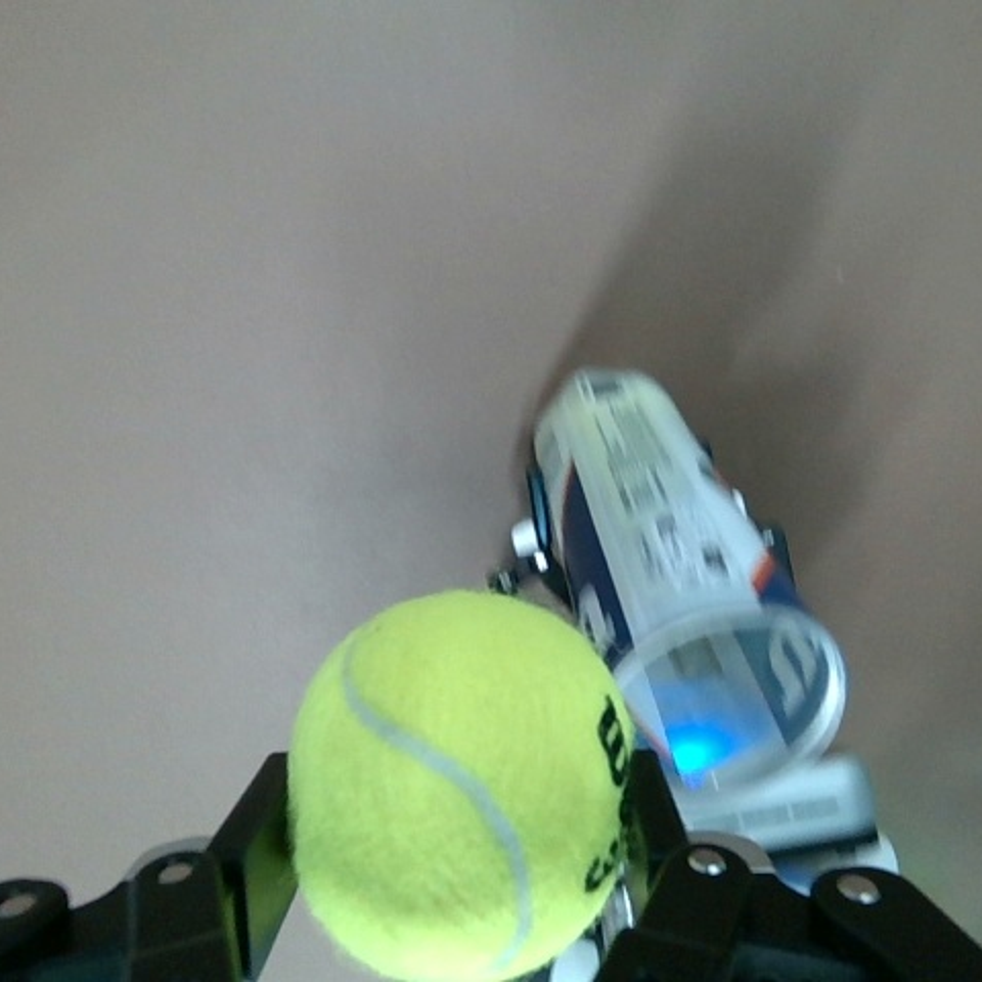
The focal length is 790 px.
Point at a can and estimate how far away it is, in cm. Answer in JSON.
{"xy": [643, 571], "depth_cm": 24.7}
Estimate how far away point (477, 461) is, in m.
0.426
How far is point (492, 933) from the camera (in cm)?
11.5
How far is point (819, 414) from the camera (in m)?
0.426
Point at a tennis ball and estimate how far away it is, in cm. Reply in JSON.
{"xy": [461, 737], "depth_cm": 12.0}
